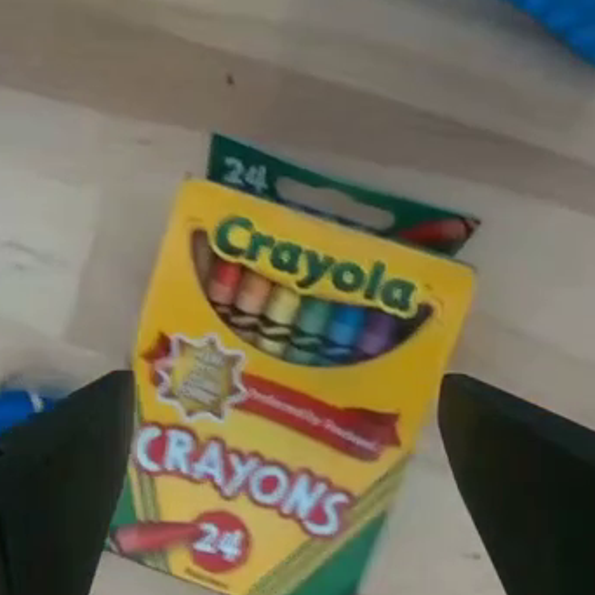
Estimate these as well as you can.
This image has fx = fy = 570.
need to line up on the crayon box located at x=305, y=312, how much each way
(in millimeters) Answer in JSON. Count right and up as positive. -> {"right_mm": 3, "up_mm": 5}
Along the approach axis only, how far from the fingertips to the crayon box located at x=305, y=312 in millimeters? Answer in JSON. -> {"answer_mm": 29}
